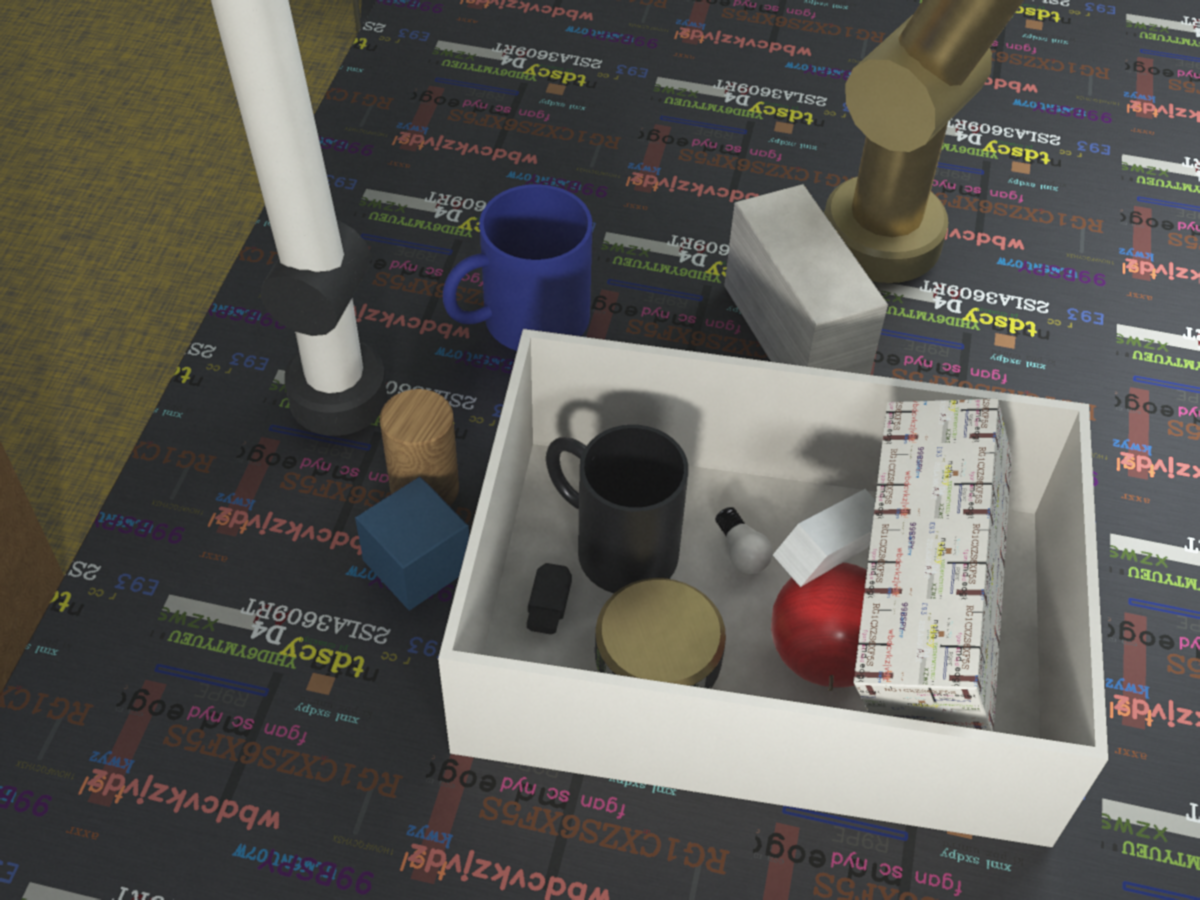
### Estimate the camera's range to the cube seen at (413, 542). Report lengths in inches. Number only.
39.2

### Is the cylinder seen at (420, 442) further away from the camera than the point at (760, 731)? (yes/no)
Yes

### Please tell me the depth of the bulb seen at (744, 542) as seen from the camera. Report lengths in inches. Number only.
40.5

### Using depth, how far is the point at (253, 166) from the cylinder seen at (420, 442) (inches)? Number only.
71.0

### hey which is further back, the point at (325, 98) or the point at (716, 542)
point at (325, 98)

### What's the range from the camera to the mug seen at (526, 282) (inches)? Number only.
43.7

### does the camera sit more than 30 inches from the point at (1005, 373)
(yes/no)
Yes

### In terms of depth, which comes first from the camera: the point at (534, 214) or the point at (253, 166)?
point at (534, 214)

